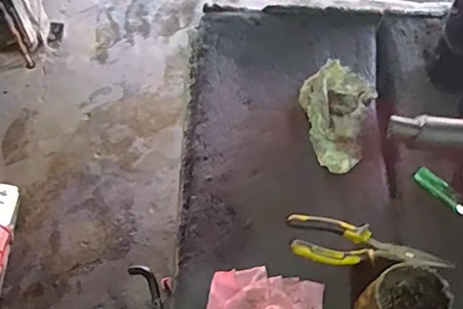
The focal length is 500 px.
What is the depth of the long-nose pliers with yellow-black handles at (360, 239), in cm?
63.1
